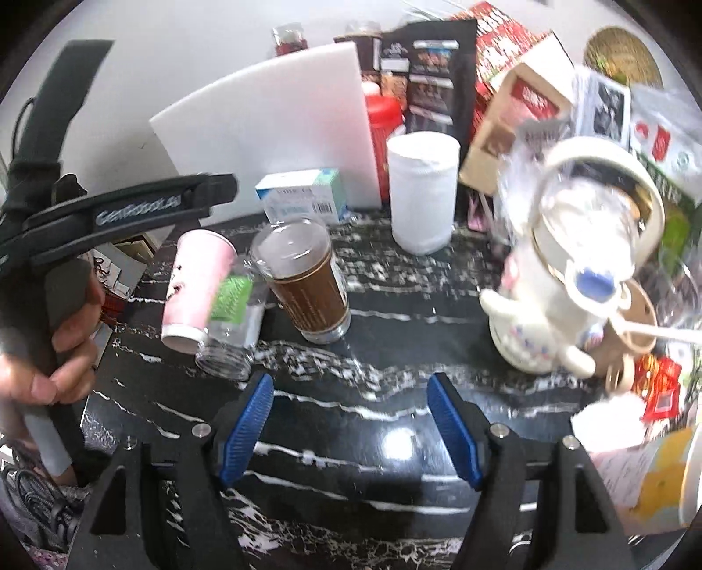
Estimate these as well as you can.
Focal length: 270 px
<question>Work out how far the spot at [334, 78] is from the camera's viewpoint. In inches, please. Roughly is fine. Number only.</question>
<answer>9</answer>
<question>From where this photo was taken, how far away is the spot at [551, 217]? In inches, please. Roughly is fine. Number only.</question>
<answer>5</answer>
<question>how far away is the spot at [427, 477] from the camera in this shot
In inches, please. Roughly is fine. Number only.</question>
<answer>7</answer>
<question>Determine whether the spot at [297, 105] is located at a distance greater than 20 inches from the camera. Return a boolean.</question>
<answer>false</answer>
